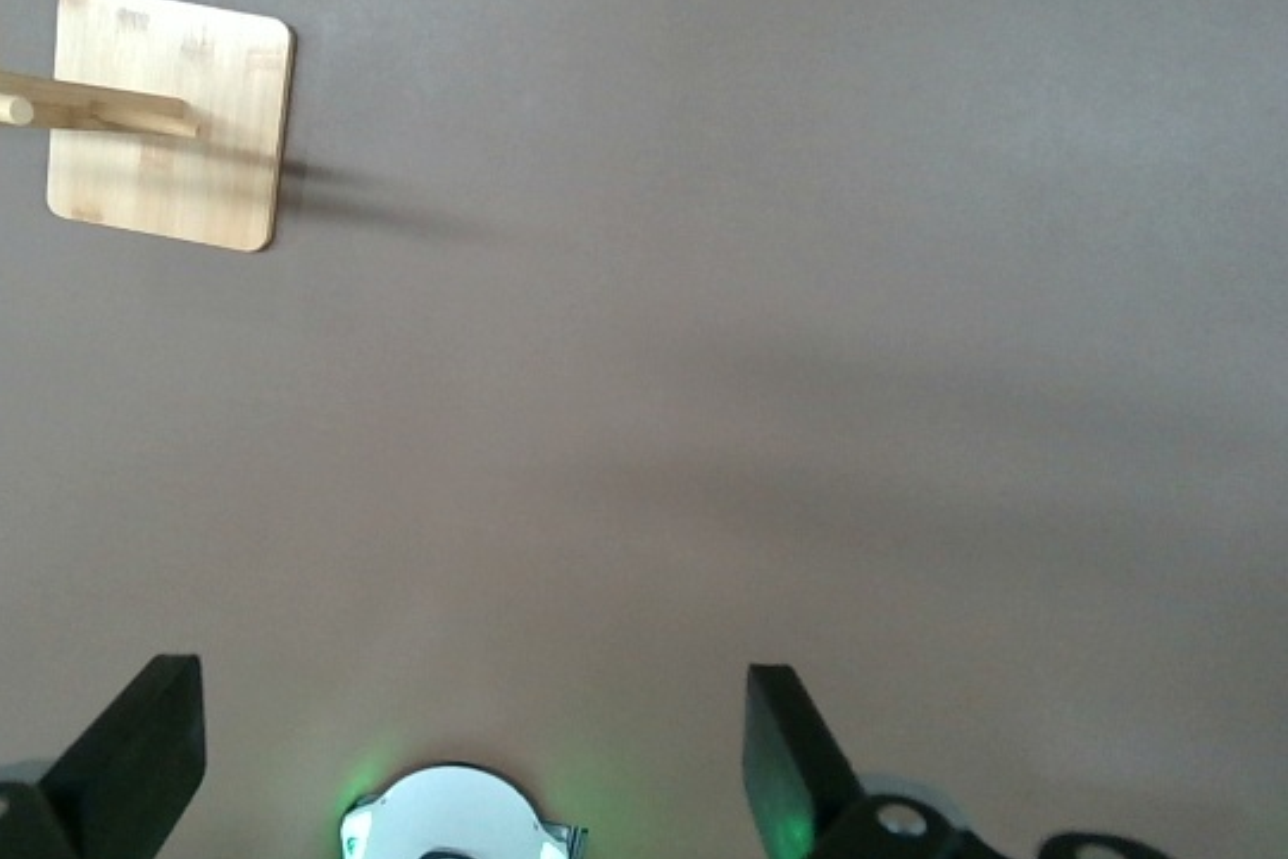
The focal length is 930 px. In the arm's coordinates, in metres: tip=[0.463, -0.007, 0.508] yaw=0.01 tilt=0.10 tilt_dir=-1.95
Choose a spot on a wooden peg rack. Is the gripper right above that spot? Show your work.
Wooden peg rack: pixel (51, 108)
Spot straight below the gripper: (547, 323)
Offset right in the image ~ -0.244 m
Offset up in the image ~ 0.139 m
Image right, in the arm's axes = (cos(yaw), sin(yaw)) = (cos(0.01), sin(0.01)) = (1.000, 0.010)
Image up, in the arm's axes = (-sin(yaw), cos(yaw)) = (-0.010, 1.000)
Move = offset right * image right + offset up * image up = -0.244 * (1.000, 0.010) + 0.139 * (-0.010, 1.000) = (-0.245, 0.137) m
Target = tip + move = (0.463, -0.007) + (-0.245, 0.137) = (0.218, 0.130) m
Length of the move = sqrt((-0.245)**2 + 0.137**2) = 0.281 m
Lined up (within 0.02 m)? 0.281 >= 0.02, so no
